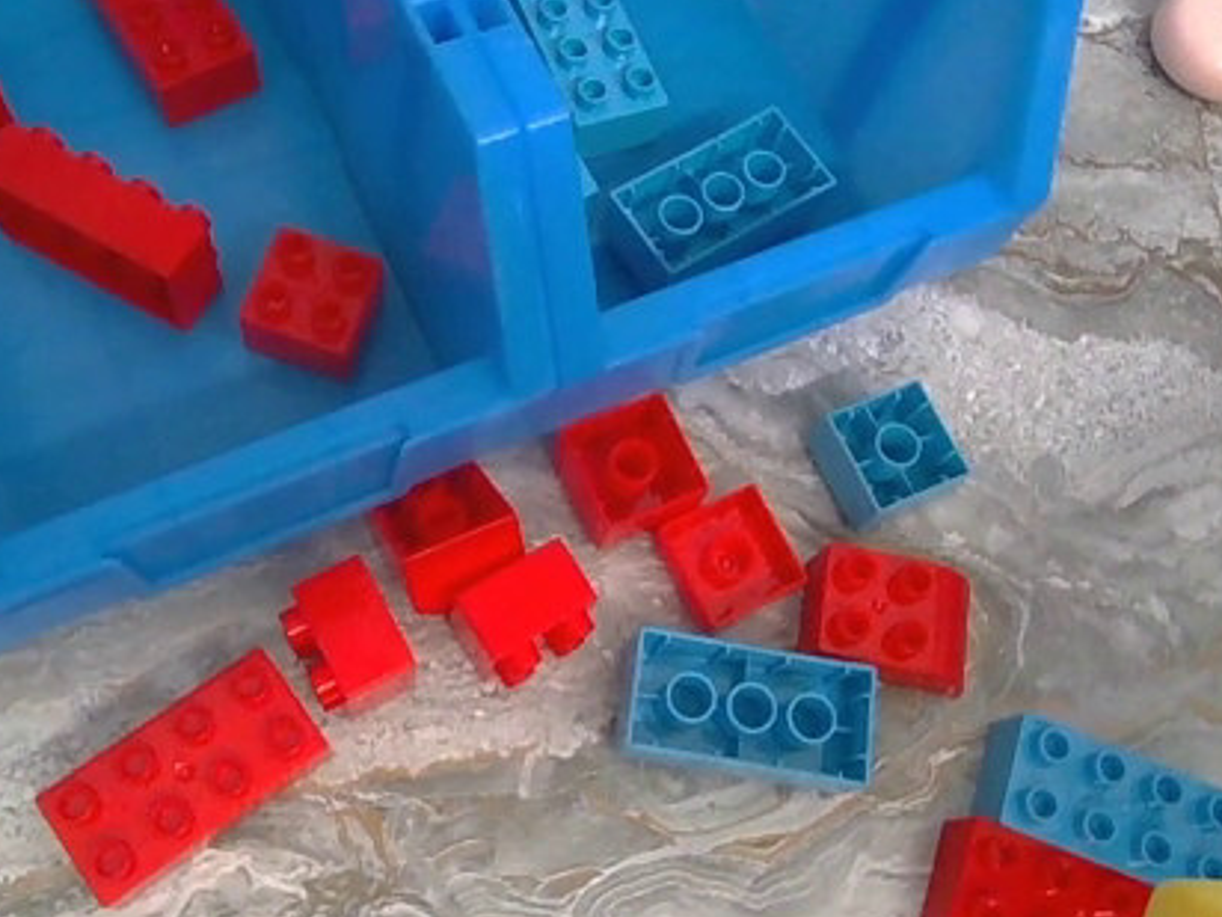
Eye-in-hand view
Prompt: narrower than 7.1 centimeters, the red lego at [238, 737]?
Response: Yes

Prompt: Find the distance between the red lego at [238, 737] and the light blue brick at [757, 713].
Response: 13.2 centimeters

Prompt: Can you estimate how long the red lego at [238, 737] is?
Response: It measures roughly 6.3 centimeters.

